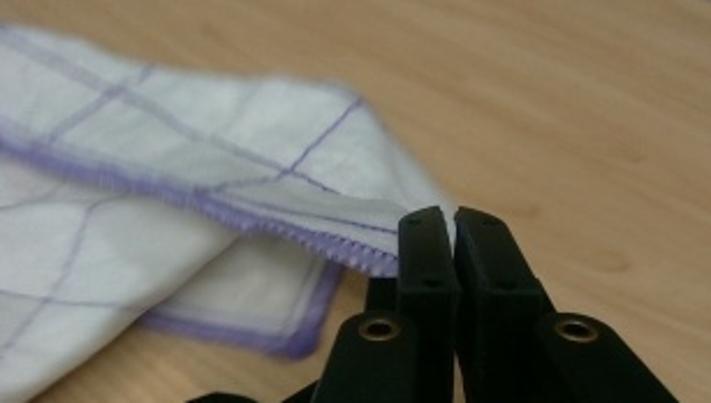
Need depth of the spot at 515,309 from the camera. Report lengths in mm. Spell it out.
Answer:
Seventy-five millimetres
Depth to the spot at 177,86, please. Report lengths in mm. Spell it out.
Answer:
Two hundred twenty-six millimetres
What is the distance between the camera and the spot at 686,107 in mm? Spell it out.
Answer:
Two hundred fifty-eight millimetres
what depth is the spot at 8,325 at
Report lengths in mm. Spell it out.
Answer:
One hundred forty-eight millimetres
Along the viewing direction, how far away is the spot at 70,253 in mm? Spell it out.
Answer:
One hundred seventy millimetres
Which of the spot at 503,17 and the spot at 464,276 is at the front, depth-wise?
Answer:
The spot at 464,276
How far is the spot at 686,107 from the spot at 464,276 in mm? Spell it out.
Answer:
Two hundred forty millimetres
